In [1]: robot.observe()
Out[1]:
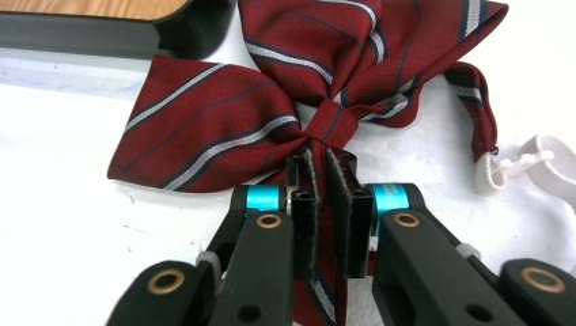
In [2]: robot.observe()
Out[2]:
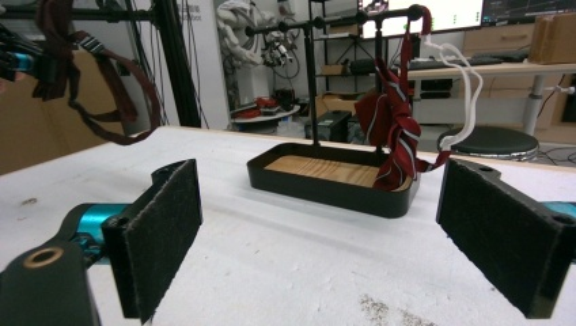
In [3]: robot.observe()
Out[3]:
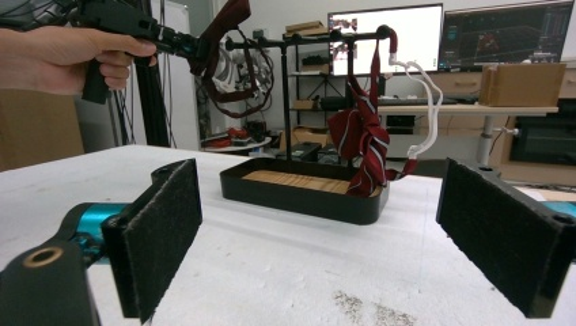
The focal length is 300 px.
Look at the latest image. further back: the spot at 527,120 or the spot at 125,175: The spot at 527,120
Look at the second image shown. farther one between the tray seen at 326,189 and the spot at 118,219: The tray seen at 326,189
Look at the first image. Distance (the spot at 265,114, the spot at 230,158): 1.9 centimetres
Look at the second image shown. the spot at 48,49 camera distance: 27.0 centimetres
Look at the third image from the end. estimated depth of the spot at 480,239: 10.0 centimetres
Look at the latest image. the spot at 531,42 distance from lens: 143.2 centimetres
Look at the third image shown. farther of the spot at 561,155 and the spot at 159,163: The spot at 561,155
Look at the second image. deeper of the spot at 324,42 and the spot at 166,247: The spot at 324,42
